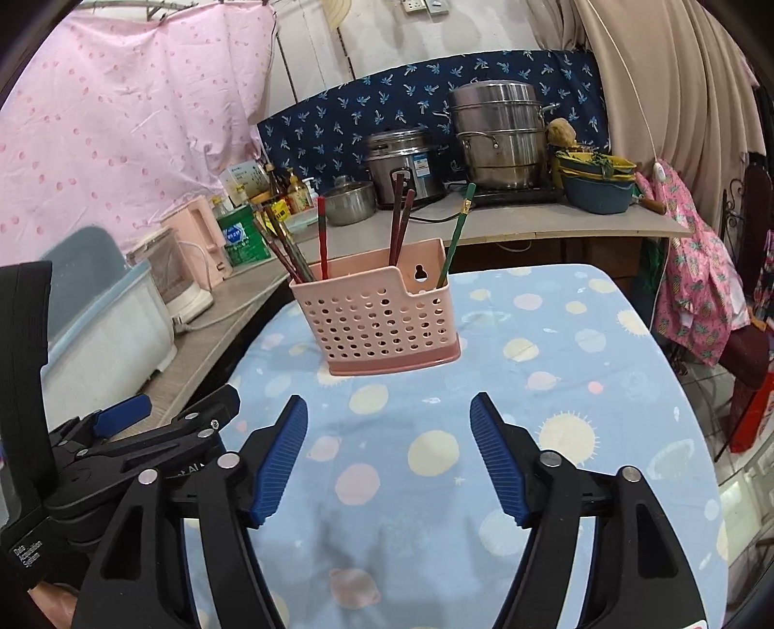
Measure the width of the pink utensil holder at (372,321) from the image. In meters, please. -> ~0.178 m
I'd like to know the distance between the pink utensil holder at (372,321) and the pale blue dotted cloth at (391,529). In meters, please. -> ~0.229 m
